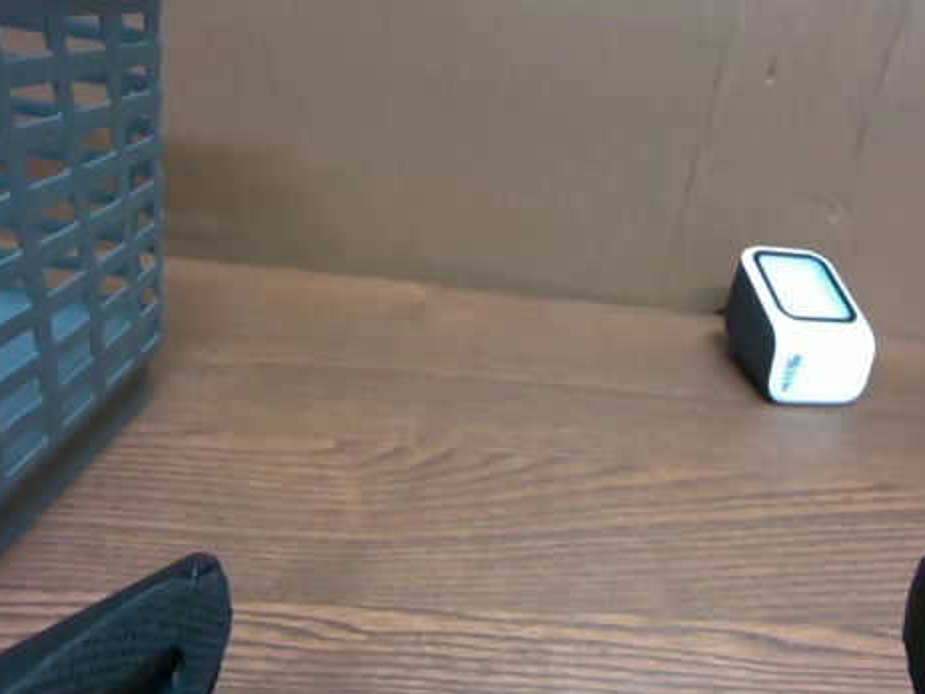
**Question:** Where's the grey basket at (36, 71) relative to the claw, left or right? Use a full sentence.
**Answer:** Aligning the TCP with the grey basket requires a shift to the left.

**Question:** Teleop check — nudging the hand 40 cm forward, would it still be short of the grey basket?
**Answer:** No

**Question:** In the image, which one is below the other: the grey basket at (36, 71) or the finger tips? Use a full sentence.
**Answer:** In the image, the finger tips are below the grey basket at (36, 71).

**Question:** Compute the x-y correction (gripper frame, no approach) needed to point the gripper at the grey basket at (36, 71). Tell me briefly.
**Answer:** Move 19.2 cm to the left and 6.4 cm up.

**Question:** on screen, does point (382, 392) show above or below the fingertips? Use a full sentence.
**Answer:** In the camera image, point (382, 392) is above the fingertips.

